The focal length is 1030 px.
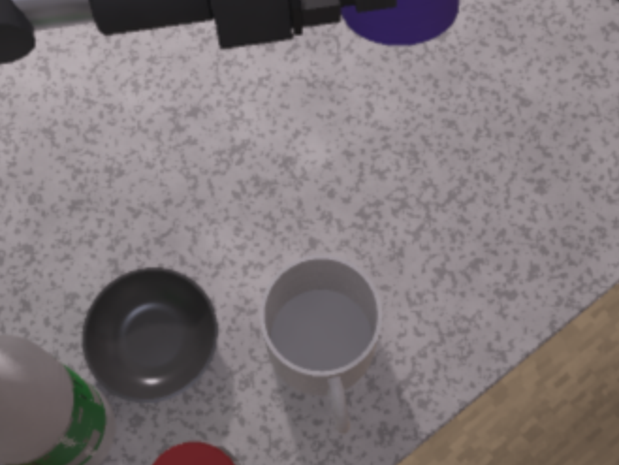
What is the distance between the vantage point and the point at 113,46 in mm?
931

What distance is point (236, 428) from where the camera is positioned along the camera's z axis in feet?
2.730

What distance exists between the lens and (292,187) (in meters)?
0.890

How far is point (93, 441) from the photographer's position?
766mm

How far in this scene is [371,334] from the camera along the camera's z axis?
0.848 meters
